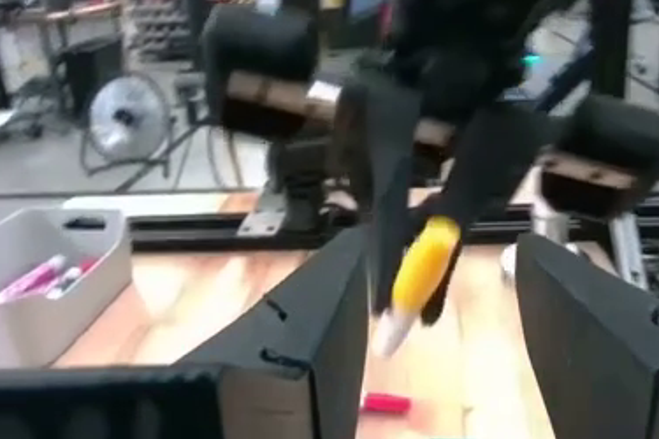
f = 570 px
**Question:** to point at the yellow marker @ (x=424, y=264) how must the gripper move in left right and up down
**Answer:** Left 0.2 centimeters; down 4.0 centimeters

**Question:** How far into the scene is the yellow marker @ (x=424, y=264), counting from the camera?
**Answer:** 18.4 centimeters

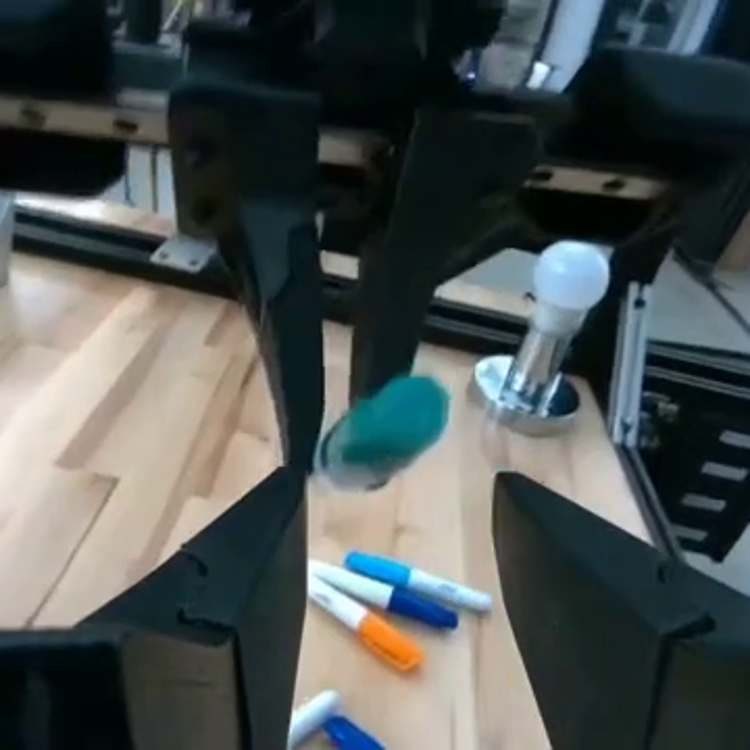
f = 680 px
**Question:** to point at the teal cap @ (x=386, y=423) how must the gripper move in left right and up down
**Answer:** Left 0.3 centimeters; up 0.3 centimeters

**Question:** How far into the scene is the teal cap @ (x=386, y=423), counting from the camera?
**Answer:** 12.9 centimeters

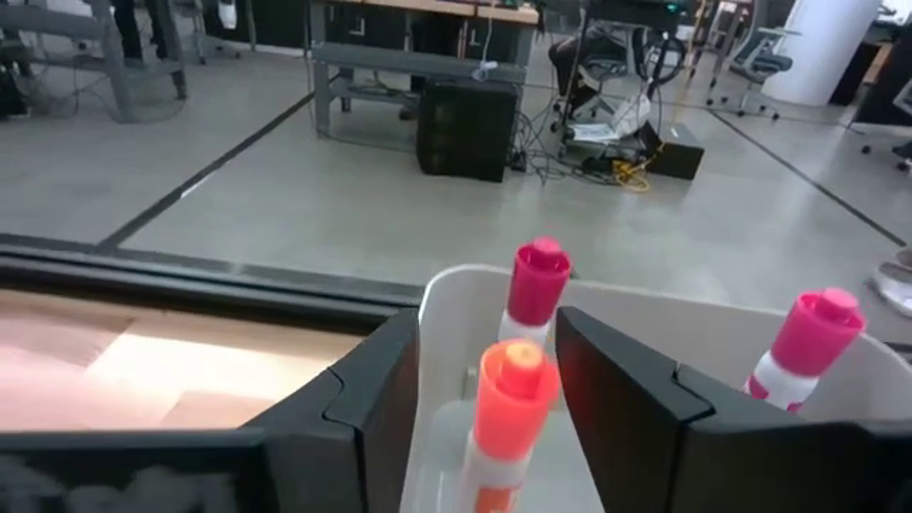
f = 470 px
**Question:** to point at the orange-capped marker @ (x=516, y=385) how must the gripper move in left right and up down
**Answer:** Right 0.3 centimeters; down 0.6 centimeters

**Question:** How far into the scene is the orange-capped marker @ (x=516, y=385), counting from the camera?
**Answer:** 9.9 centimeters

